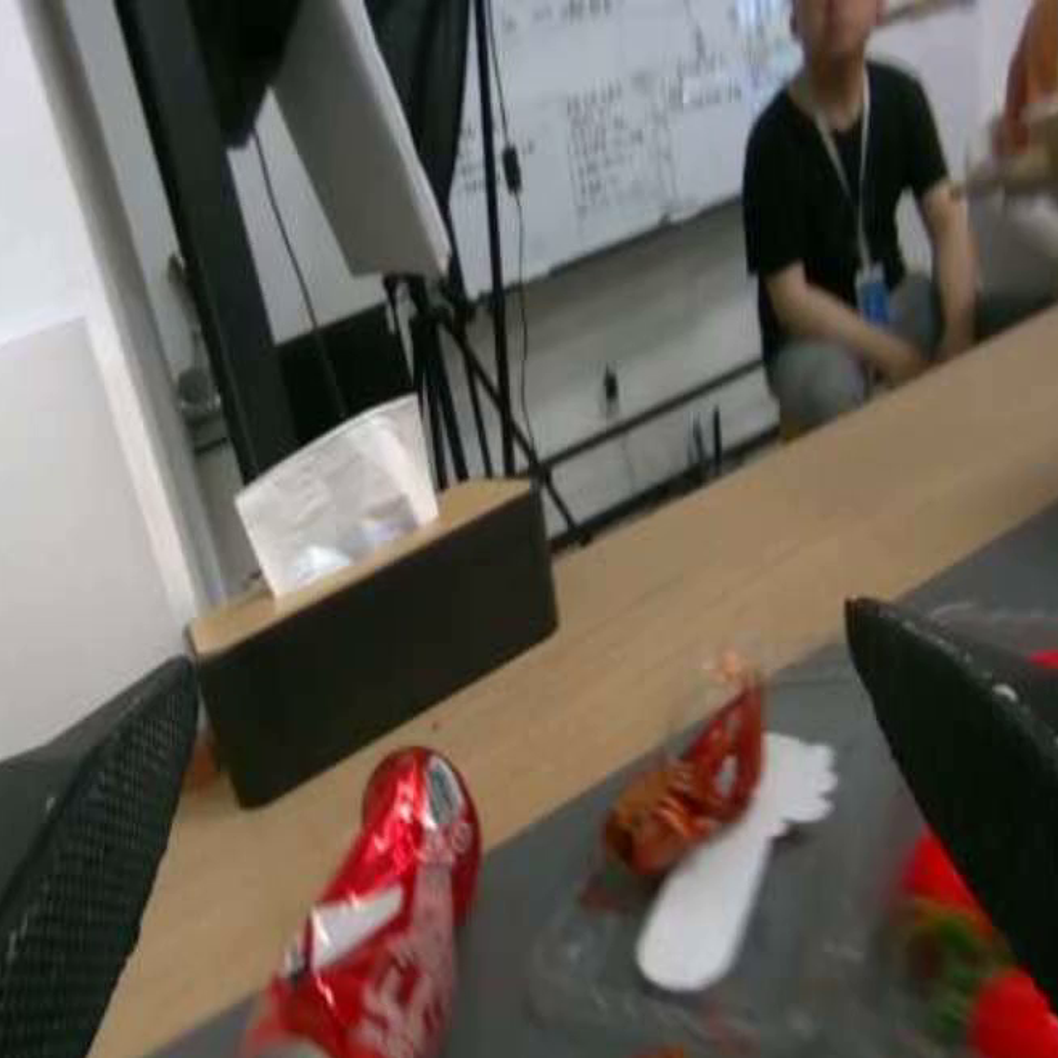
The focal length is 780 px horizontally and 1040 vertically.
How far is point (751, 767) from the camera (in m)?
0.314
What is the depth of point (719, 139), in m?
2.582
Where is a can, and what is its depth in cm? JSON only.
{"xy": [372, 967], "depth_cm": 25.4}
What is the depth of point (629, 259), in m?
2.767
